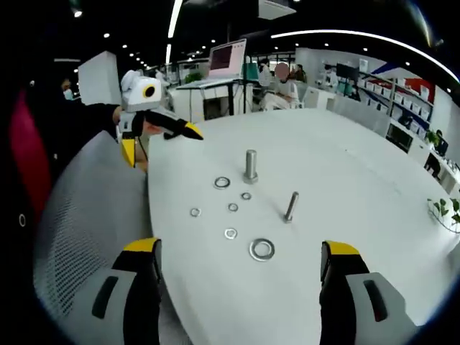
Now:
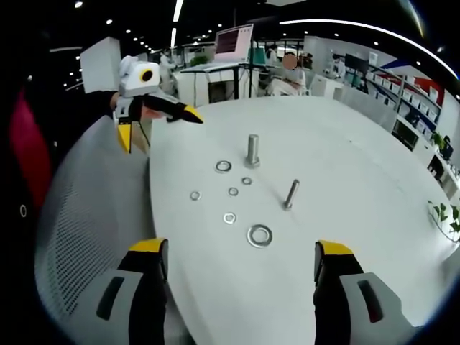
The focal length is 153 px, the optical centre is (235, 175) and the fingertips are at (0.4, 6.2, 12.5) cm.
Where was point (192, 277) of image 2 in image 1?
[194, 291]
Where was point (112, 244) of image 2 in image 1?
[111, 255]
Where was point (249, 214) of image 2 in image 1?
[249, 229]
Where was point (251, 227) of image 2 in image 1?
[253, 241]
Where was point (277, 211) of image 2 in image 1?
[277, 224]
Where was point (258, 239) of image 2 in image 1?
[260, 252]
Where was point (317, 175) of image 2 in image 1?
[315, 187]
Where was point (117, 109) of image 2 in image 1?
[120, 123]
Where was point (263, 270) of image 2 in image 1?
[266, 283]
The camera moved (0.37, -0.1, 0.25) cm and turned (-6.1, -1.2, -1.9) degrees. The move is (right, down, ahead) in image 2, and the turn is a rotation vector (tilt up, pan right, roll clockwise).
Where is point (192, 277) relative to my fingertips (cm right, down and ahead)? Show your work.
Match in image 1: (194, 291)
Lens distortion: too large to triangulate
Estimated depth: about 16.1 cm
Right of the camera: about -5.5 cm
Down from the camera: about 13.3 cm
Offset = (right, down, depth) - fingertips = (-5.5, 13.3, 16.1) - (0.4, 6.2, 12.5) = (-5.9, 7.1, 3.6) cm
Between the fingers? no
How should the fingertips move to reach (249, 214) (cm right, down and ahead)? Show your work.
Match in image 1: (249, 229)
Lens distortion: small
With the camera's turn undone = (249, 229) rotated by (6.1, 1.2, 1.9) degrees = (250, 212)
Parallax in y = 212 - 214 = -2 px, too small to triangulate
Estimated depth: about 23.2 cm
Right of the camera = (x - centre x) * depth / focal length = (249 - 235) * 23.2 / 153 = 2.1 cm
Down from the camera = (y - centre y) * depth / focal length = (214 - 175) * 23.2 / 153 = 5.9 cm
Offset = (right, down, depth) - fingertips = (2.1, 5.9, 23.2) - (0.4, 6.2, 12.5) = (1.7, -0.3, 10.7) cm
Between the fingers? no
